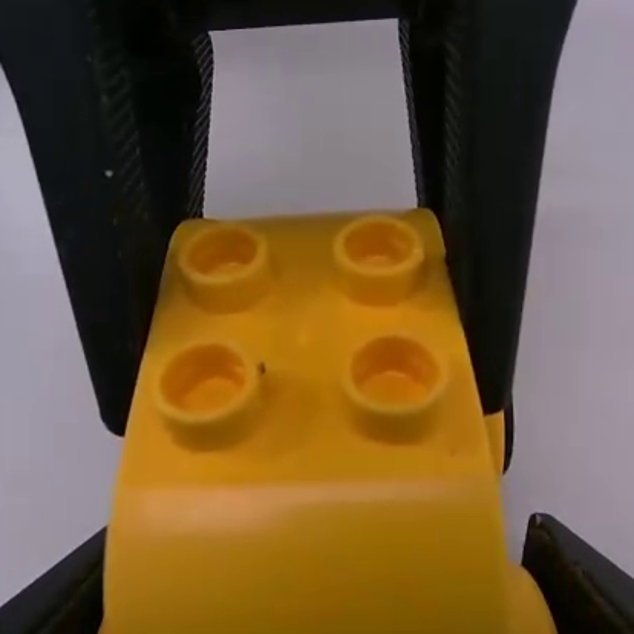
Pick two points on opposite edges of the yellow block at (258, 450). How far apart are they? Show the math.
Real size ≈ 3.5 cm
Edge pixels: (124, 450), (493, 450)
Size in the image = 493 - 124 = 369 px
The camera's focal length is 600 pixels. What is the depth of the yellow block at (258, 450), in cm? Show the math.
Distance = focal length × real size / size in the image = 600 × 3.5 / 369 = 5.7 cm
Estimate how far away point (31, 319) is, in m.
0.15
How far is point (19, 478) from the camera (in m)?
0.12
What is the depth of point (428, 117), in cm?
9.1
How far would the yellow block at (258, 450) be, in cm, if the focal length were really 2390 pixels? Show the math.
Distance = focal length × real size / size in the image = 2390 × 3.5 / 369 = 22.7 cm
